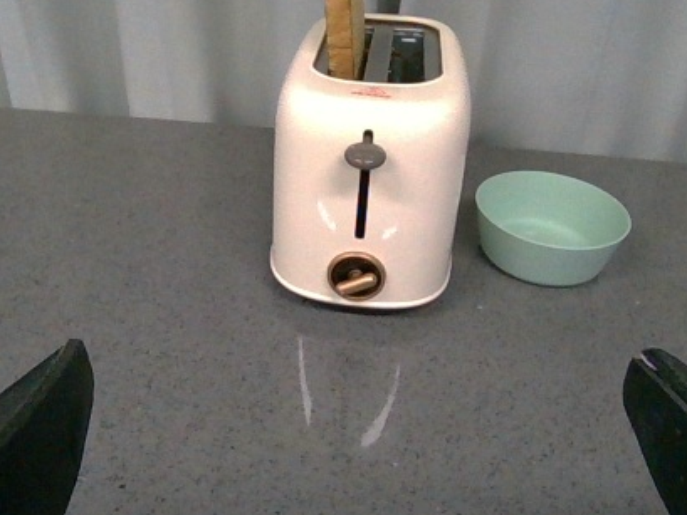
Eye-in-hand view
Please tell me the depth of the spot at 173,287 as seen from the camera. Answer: 500 mm
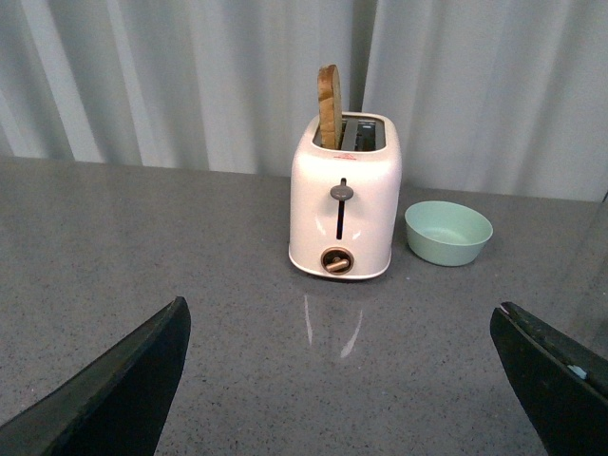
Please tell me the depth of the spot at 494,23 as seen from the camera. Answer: 573 mm
